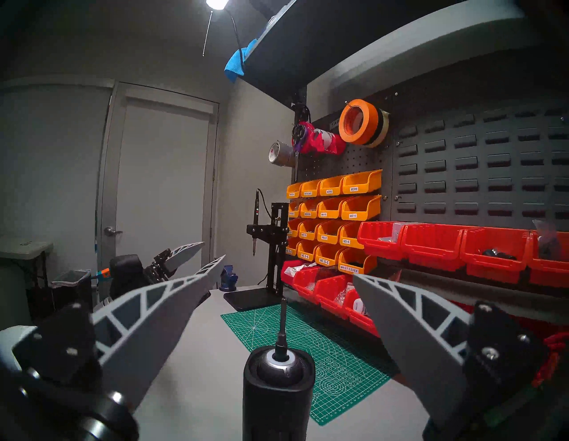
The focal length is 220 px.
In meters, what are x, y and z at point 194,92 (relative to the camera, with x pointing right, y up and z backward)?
(-0.915, 1.340, -2.140)

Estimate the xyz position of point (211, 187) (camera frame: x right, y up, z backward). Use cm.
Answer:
(-75.9, 34.2, -231.8)

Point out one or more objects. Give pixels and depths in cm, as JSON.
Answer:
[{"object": "screwdriver", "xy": [277, 397], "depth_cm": 13.8}]

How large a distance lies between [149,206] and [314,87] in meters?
1.851

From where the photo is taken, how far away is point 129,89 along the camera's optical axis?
5.996 ft

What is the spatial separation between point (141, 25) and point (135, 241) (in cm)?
215.7

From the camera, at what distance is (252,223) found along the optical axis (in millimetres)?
1611

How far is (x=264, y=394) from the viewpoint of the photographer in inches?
5.54

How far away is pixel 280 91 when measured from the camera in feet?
3.032

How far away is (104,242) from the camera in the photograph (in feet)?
6.013

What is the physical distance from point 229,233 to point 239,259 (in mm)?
327

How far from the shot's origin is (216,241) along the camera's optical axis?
233.4 centimetres

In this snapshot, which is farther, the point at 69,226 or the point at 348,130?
the point at 69,226

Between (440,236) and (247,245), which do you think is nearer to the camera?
(440,236)

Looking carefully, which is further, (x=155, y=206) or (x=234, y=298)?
(x=155, y=206)

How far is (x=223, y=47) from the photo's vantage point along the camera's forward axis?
6.831ft

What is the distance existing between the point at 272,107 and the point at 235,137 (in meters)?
0.663

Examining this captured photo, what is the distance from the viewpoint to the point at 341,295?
0.582m
